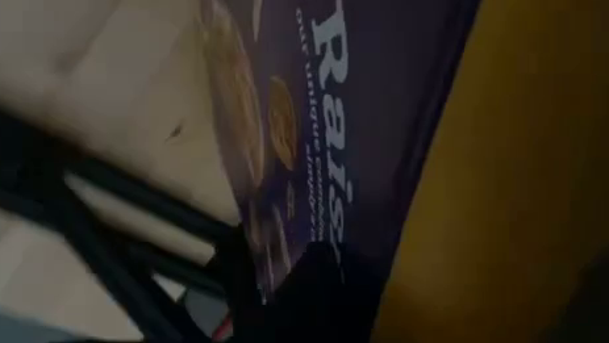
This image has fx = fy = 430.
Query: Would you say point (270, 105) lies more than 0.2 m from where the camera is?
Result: no
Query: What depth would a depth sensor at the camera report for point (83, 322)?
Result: 0.447 m
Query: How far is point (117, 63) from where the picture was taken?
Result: 0.336 m
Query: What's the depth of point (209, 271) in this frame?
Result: 0.464 m
